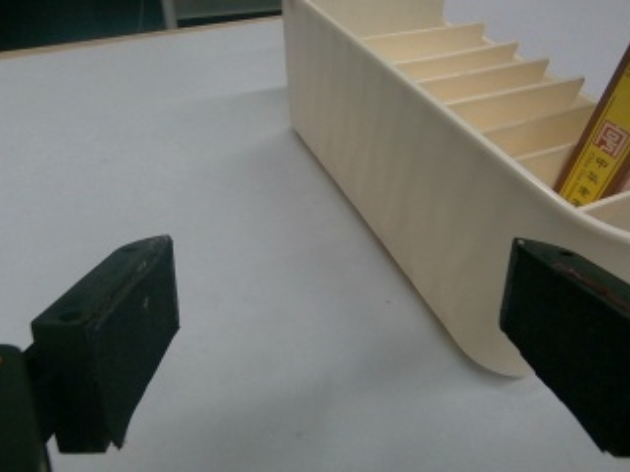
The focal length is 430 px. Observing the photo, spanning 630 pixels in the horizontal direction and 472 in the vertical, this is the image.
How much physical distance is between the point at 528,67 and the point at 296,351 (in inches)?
10.35

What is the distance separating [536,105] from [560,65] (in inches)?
9.99

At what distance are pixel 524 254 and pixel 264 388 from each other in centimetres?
16.0

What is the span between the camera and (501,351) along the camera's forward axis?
0.218m

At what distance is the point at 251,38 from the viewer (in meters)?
0.502

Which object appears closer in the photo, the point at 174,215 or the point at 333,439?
the point at 333,439

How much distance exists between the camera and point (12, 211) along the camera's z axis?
28.8 cm

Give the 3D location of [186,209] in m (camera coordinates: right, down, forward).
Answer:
(-0.093, -0.019, 0.304)

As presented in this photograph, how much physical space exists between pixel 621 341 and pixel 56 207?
32.4 centimetres

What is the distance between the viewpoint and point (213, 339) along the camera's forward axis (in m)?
0.234

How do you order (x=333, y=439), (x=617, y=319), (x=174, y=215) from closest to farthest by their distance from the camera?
(x=617, y=319), (x=333, y=439), (x=174, y=215)

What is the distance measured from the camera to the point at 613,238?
0.135m

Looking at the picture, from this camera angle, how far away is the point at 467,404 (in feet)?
0.725

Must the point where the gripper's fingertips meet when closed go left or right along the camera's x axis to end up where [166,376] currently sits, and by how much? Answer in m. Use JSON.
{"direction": "left", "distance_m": 0.082}

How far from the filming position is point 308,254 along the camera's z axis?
11.09 inches

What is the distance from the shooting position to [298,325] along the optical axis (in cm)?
24.5

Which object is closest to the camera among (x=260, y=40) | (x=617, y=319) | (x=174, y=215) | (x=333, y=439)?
(x=617, y=319)

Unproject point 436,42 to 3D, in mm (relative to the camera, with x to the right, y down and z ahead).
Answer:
(94, -151, 335)

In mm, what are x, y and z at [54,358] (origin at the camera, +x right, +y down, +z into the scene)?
(-45, 21, 72)

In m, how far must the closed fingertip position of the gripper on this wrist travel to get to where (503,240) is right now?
0.103

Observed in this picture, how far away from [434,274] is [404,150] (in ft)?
0.240

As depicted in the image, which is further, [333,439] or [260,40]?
[260,40]

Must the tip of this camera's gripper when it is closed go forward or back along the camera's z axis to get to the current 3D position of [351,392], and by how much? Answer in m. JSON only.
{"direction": "forward", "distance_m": 0.106}

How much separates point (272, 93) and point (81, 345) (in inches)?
15.15

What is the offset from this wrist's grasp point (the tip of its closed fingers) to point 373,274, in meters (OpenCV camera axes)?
(0.031, 0.017, 0.162)

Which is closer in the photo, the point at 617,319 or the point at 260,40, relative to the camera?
the point at 617,319

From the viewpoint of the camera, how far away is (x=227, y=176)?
13.08 inches
